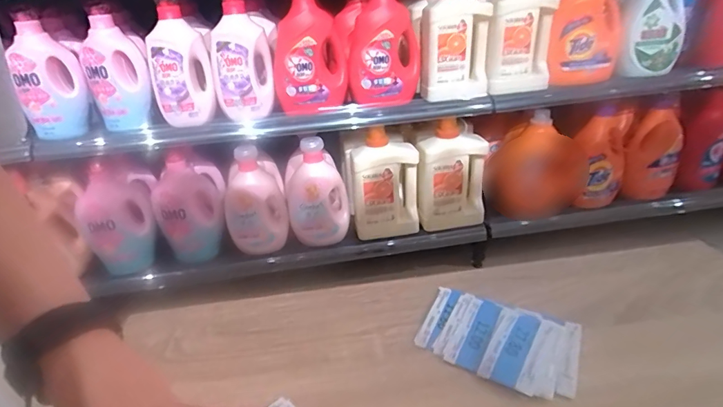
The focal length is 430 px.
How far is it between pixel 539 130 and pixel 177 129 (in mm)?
1068

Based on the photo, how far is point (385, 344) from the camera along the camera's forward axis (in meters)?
0.377

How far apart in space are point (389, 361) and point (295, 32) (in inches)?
35.61

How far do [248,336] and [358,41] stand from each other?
0.936m

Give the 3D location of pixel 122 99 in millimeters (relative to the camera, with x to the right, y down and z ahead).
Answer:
(-594, -258, 1021)

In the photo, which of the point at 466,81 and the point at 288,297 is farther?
the point at 466,81

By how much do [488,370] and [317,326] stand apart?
0.149 meters

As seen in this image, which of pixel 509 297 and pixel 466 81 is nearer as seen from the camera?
pixel 509 297

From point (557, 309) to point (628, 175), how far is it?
1.241 metres

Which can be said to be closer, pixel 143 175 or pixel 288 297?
pixel 288 297

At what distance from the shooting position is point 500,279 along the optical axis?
45.5 centimetres

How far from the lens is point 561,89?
1.278m

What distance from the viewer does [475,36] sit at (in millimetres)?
1147

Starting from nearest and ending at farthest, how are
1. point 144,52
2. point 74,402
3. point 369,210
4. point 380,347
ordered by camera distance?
point 74,402 < point 380,347 < point 144,52 < point 369,210

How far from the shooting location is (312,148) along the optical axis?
3.814 ft

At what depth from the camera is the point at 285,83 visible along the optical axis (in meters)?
1.104

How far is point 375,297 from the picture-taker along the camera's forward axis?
0.438 m

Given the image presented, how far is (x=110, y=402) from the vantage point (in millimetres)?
219

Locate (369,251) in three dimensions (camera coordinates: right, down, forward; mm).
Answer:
(20, 145, 1306)

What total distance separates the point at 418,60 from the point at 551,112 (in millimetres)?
435

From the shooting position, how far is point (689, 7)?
4.417 ft

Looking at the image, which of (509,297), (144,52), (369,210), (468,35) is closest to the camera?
(509,297)

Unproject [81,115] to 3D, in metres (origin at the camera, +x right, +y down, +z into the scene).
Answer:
(-0.737, -0.231, 1.074)
